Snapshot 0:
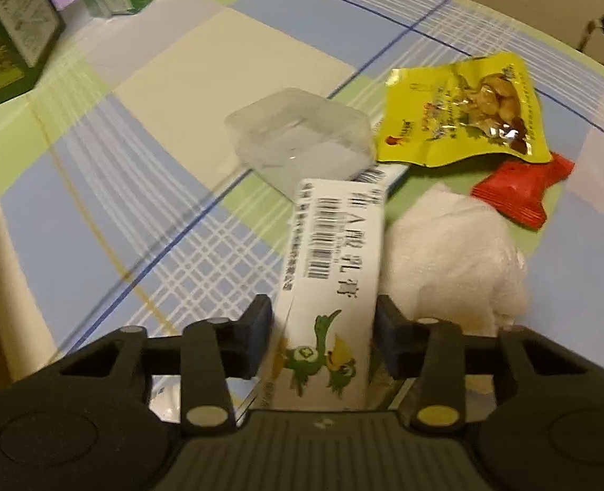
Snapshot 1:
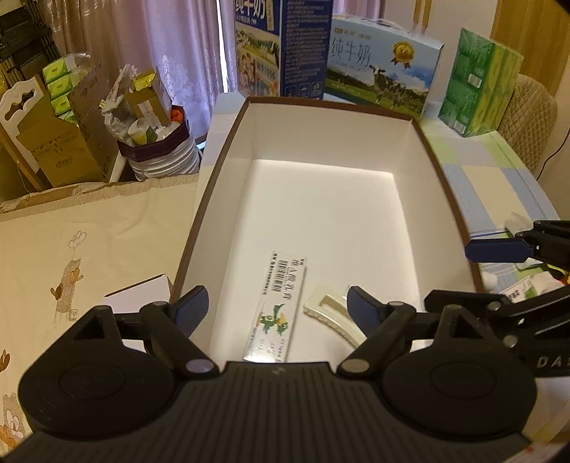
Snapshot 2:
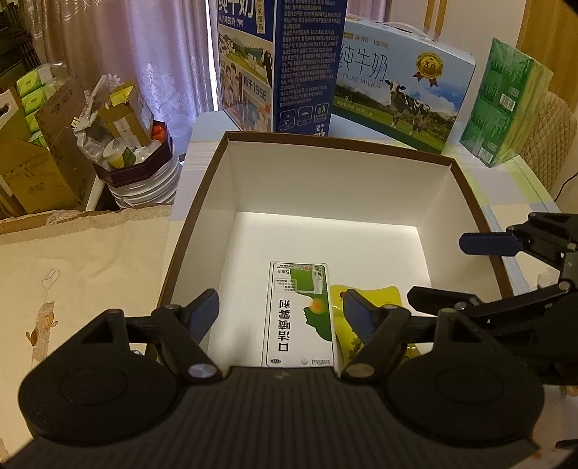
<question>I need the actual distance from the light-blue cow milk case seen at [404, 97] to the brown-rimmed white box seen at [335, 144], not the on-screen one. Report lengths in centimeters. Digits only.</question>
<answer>25.3</answer>
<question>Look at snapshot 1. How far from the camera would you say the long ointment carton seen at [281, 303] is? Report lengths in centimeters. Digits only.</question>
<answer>25.2</answer>
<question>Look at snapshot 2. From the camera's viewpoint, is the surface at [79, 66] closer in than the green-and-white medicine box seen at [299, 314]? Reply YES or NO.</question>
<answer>NO.</answer>
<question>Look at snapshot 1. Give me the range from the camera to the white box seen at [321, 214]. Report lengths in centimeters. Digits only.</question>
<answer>35.4</answer>
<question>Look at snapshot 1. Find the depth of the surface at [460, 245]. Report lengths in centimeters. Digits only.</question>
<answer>20.3</answer>
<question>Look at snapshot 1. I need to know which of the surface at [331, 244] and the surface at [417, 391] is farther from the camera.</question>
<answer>surface at [331, 244]</answer>
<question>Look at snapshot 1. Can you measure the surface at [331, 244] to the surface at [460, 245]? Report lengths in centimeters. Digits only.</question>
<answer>15.9</answer>
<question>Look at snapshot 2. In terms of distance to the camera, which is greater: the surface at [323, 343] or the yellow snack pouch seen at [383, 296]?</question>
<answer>yellow snack pouch seen at [383, 296]</answer>
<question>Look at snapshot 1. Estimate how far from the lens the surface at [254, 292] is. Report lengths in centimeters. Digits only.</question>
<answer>28.6</answer>
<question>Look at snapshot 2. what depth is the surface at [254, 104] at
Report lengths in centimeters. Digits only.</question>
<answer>34.3</answer>
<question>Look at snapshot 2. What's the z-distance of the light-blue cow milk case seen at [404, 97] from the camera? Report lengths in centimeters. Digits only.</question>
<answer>38.4</answer>
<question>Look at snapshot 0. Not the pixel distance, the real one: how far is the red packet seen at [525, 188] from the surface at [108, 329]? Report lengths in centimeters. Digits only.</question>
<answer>24.6</answer>
